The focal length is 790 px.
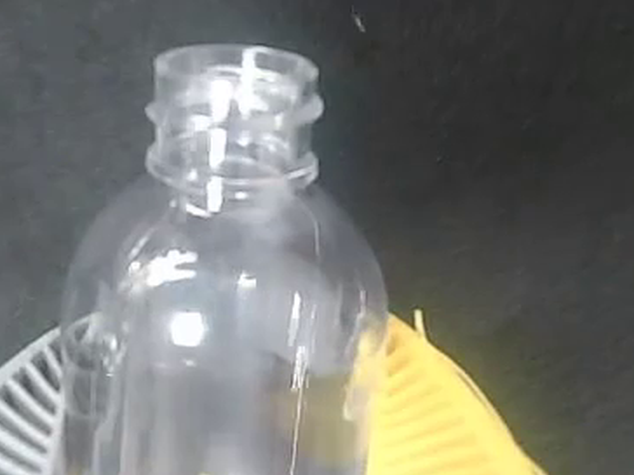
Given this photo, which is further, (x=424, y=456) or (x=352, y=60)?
(x=352, y=60)

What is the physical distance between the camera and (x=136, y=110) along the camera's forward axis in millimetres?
144

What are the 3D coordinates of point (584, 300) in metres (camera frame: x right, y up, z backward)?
(0.053, -0.013, -0.168)

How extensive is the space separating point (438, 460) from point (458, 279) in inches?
2.67

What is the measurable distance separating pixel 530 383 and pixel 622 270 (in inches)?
1.19

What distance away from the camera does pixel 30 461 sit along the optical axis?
9.4 centimetres

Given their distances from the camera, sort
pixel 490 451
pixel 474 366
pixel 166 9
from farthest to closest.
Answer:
pixel 474 366, pixel 166 9, pixel 490 451

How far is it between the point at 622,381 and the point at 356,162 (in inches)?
2.97

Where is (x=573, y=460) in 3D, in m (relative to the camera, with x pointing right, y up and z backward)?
(0.056, -0.049, -0.184)

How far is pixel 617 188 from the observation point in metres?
0.158

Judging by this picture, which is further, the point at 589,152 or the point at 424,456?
the point at 589,152

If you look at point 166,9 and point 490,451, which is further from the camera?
point 166,9

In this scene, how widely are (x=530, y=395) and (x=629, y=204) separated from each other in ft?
0.149

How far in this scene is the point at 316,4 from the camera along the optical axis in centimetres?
13.9

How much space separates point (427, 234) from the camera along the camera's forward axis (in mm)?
160

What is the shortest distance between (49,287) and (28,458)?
68mm

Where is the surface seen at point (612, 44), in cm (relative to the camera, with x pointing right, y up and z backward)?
(5.2, 3.4, -14.7)

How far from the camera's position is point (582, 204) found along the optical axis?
0.159m

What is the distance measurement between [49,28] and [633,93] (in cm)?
10.6

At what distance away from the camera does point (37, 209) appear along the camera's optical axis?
15.1 centimetres

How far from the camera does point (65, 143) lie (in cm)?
14.6

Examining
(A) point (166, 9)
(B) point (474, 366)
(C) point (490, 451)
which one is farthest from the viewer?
(B) point (474, 366)

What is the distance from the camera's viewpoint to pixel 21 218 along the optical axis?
0.151m
